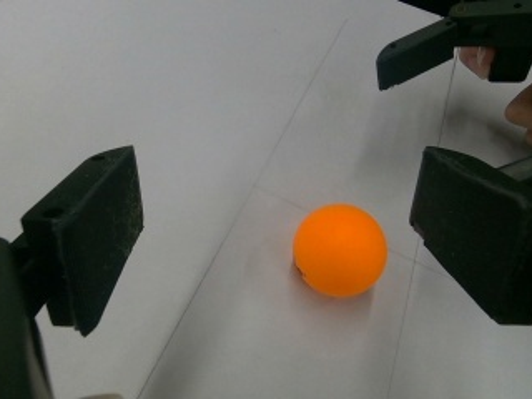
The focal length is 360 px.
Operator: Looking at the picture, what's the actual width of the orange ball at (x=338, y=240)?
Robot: Approximately 4 cm
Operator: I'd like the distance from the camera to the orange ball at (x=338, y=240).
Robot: Approximately 14 cm
